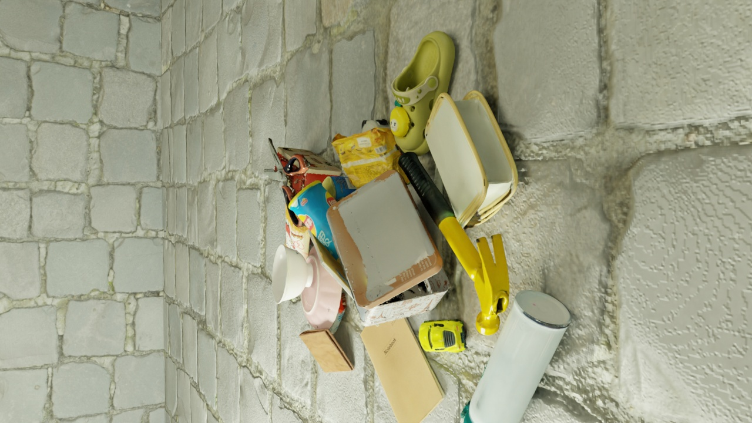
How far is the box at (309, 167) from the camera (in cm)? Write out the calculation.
Edges: (288, 186), (336, 166)
Actual span ≈ 11.0 cm
Apparent span = √((336 − 288)² + (186 − 166)²) = 52 px
Focal length ≈ 540 px
Distance from the camera = focal length × actual span ÷ apparent span = 540 × 11.0 ÷ 52 = 114.2 cm
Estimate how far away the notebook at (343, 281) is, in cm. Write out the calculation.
Edges: (309, 233), (381, 321)
Actual span ≈ 19.7 cm
Apparent span = √((381 − 309)² + (321 − 233)²) = 114 px
Distance from the camera = focal length × actual span ÷ apparent span = 540 × 19.7 ÷ 114 = 93.3 cm
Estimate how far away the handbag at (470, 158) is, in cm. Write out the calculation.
Edges: (441, 93), (490, 217)
Actual span ≈ 18.7 cm
Apparent span = √((490 − 441)² + (217 − 93)²) = 133 px
Distance from the camera = focal length × actual span ÷ apparent span = 540 × 18.7 ÷ 133 = 75.9 cm
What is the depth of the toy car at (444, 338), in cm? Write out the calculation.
Edges: (418, 336), (465, 336)
Actual span ≈ 7.1 cm
Apparent span = 465 − 418 = 47 px
Distance from the camera = focal length × actual span ÷ apparent span = 540 × 7.1 ÷ 47 = 81.6 cm
